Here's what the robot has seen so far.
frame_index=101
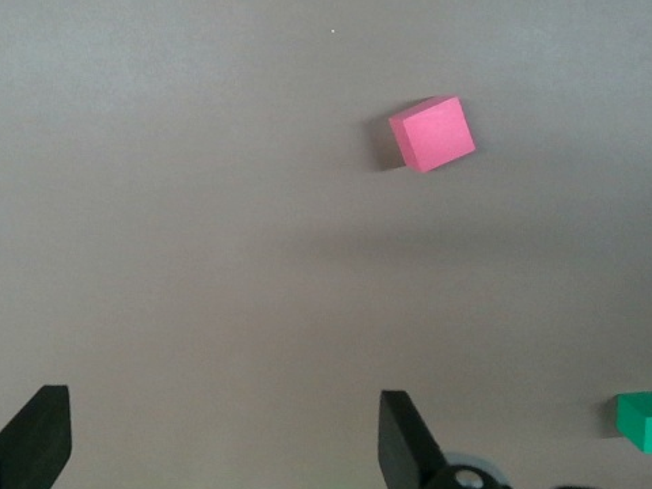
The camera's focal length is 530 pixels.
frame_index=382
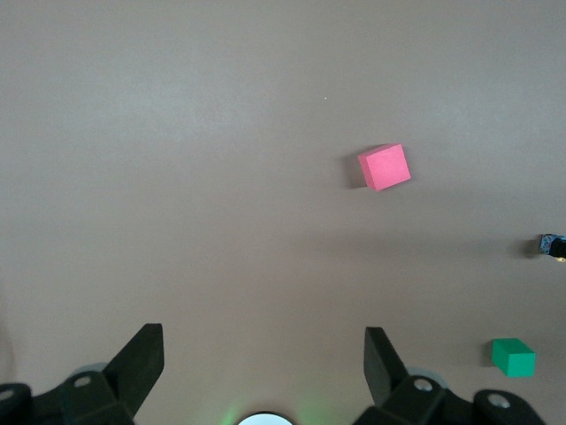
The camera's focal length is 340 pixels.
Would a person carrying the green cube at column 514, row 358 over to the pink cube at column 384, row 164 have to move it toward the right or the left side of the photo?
left
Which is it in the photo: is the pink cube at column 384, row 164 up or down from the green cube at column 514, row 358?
up
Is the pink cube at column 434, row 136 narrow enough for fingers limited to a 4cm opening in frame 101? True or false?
false
